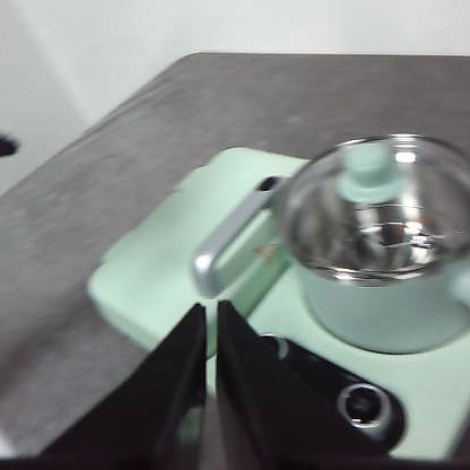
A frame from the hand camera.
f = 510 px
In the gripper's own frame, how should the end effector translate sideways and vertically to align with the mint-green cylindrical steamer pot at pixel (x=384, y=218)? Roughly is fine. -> Move 0.13 m right and 0.08 m down.
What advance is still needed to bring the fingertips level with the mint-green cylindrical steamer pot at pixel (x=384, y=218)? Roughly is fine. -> About 0.25 m.
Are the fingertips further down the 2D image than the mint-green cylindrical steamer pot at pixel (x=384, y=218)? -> Yes.
